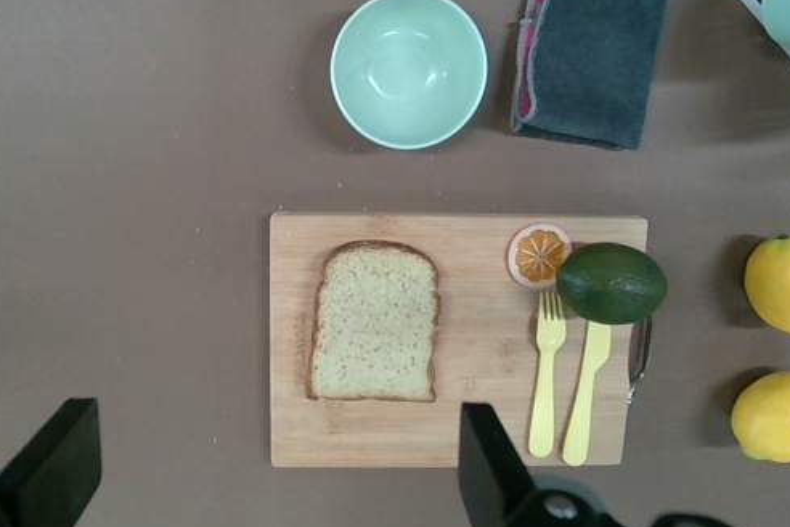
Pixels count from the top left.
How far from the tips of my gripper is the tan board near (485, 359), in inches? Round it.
About 17 inches
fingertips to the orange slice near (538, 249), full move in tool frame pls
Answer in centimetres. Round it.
Right: 20 centimetres, down: 3 centimetres, forward: 37 centimetres
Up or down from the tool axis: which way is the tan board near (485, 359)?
Down
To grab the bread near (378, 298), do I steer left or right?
Right
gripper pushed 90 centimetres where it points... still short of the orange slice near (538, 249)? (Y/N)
N
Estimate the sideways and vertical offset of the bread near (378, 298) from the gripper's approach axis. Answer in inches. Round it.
Right: 2 inches, down: 3 inches
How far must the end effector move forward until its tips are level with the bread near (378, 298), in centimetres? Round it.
About 36 centimetres
